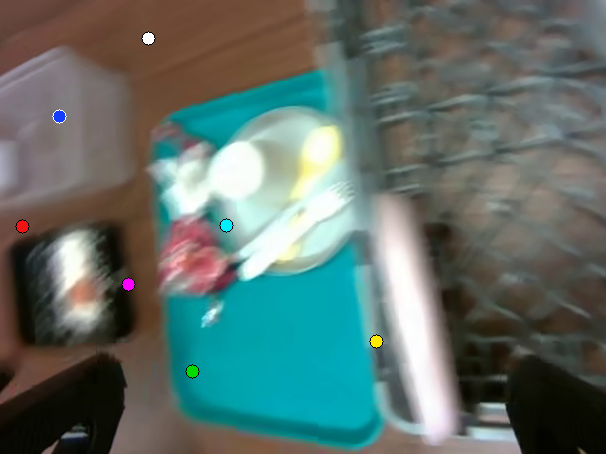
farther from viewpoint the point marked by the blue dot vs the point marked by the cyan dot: the point marked by the blue dot
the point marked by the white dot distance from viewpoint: 59 centimeters
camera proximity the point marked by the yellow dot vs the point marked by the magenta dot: the point marked by the yellow dot
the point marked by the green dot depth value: 57 centimeters
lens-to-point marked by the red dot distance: 78 centimeters
